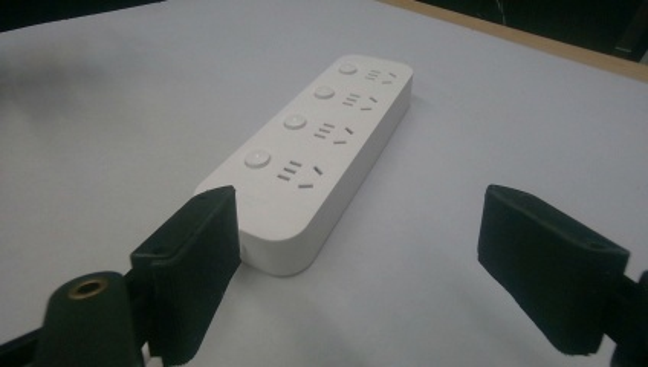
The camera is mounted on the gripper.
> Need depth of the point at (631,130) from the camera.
The depth is 26.6cm.
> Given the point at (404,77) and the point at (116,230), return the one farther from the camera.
The point at (404,77), by depth.
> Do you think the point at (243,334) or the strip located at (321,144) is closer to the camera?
The nearer one is the point at (243,334).
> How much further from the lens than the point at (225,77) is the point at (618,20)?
By about 103.5cm.
